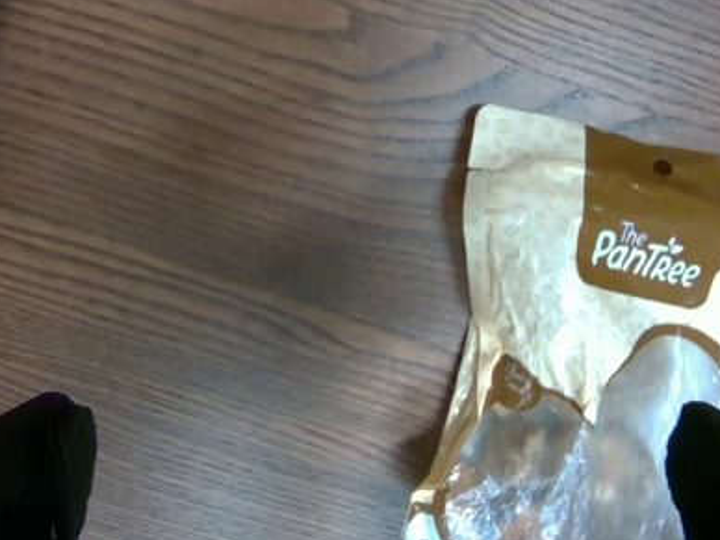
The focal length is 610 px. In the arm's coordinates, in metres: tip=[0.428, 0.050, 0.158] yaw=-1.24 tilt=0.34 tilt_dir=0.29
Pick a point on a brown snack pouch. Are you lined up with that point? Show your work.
Brown snack pouch: pixel (641, 244)
Spot straight below the gripper: (367, 251)
Offset right in the image ≈ 0.104 m
Offset up in the image ≈ 0.009 m
Image right, in the arm's axes = (cos(yaw), sin(yaw)) = (cos(-1.24), sin(-1.24)) = (0.325, -0.946)
Image up, in the arm's axes = (-sin(yaw), cos(yaw)) = (0.946, 0.325)
Move = offset right * image right + offset up * image up = 0.104 * (0.325, -0.946) + 0.009 * (0.946, 0.325) = (0.042, -0.095) m
New position = tip + move = (0.428, 0.050) + (0.042, -0.095) = (0.470, -0.045) m
Distance to move = sqrt(0.042^2 + (-0.095)^2) = 0.104 m
Lined up (within 0.02 m)? 0.104 >= 0.02, so no
